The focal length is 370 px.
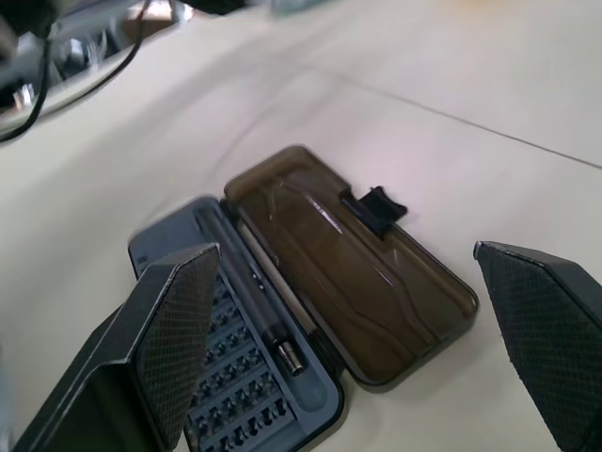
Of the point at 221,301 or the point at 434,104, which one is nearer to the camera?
the point at 221,301

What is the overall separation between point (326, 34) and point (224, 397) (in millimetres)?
455

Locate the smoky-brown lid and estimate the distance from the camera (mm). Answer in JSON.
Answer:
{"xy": [349, 254], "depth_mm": 237}

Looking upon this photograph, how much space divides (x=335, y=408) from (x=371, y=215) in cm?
12.1

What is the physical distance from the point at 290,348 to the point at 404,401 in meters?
0.064

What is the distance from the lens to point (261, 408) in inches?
7.51

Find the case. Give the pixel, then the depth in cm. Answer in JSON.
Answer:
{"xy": [241, 377], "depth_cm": 20.3}

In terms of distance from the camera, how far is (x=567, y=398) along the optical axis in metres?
0.067

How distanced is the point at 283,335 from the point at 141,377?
0.157m

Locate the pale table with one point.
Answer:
(527, 76)

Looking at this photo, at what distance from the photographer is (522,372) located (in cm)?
8.1

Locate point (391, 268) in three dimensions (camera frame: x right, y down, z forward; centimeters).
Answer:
(5.7, 2.5, 22.2)

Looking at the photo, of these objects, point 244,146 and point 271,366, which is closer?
point 271,366

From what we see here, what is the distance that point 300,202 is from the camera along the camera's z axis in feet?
0.914

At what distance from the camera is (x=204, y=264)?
89 mm

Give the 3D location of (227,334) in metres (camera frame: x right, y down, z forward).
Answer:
(-0.041, 0.064, 0.220)

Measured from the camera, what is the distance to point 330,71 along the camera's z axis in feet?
1.376

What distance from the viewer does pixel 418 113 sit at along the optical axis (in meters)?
0.325

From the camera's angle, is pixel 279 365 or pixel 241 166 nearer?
pixel 279 365

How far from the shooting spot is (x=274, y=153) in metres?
0.340
